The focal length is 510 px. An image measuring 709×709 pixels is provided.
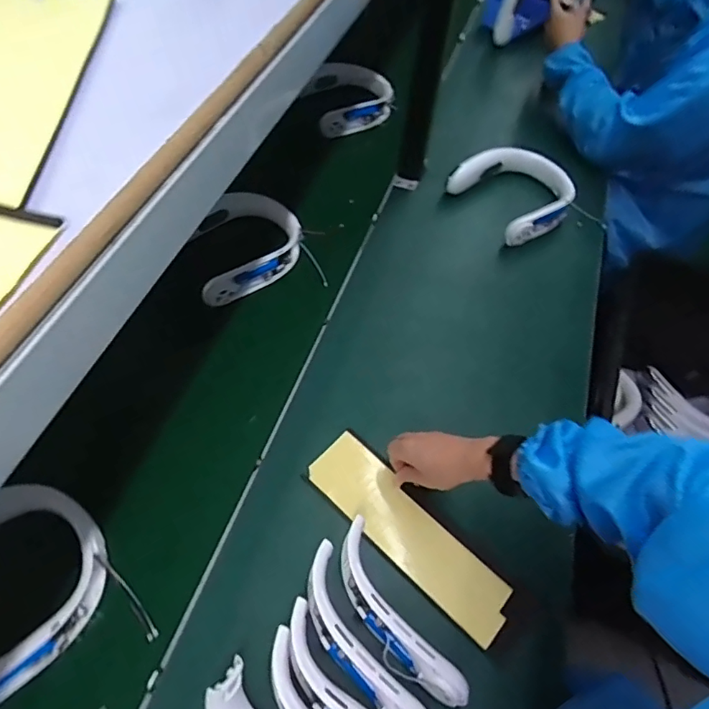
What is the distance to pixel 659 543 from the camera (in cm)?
31.9

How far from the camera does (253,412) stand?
0.700 metres

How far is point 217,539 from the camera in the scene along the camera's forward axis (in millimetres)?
602

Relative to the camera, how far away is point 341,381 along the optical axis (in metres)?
0.725

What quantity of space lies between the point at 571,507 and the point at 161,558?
439 mm

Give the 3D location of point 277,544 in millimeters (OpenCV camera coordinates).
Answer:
(-90, 221, 594)

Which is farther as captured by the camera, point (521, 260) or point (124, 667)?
point (521, 260)

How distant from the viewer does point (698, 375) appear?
1.188 m

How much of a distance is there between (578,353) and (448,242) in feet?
0.938

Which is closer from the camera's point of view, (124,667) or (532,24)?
(124,667)

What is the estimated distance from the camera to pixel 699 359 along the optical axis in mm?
1164

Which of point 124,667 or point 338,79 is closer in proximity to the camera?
point 124,667

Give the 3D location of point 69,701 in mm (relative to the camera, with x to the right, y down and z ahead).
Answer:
(-284, 345, 507)

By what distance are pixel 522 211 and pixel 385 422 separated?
504 millimetres

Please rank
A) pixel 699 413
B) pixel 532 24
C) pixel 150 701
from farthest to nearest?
pixel 532 24, pixel 699 413, pixel 150 701

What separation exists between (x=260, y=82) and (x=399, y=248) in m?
0.563

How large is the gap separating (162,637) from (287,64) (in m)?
0.562

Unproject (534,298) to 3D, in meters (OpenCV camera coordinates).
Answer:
(0.316, -0.098, 0.895)

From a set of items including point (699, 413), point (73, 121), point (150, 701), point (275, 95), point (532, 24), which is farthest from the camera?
point (532, 24)

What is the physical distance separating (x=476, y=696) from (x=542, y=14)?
1437 mm

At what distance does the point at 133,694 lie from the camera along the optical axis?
517 millimetres

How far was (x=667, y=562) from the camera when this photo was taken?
11.75 inches

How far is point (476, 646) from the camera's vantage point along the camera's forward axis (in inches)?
21.51
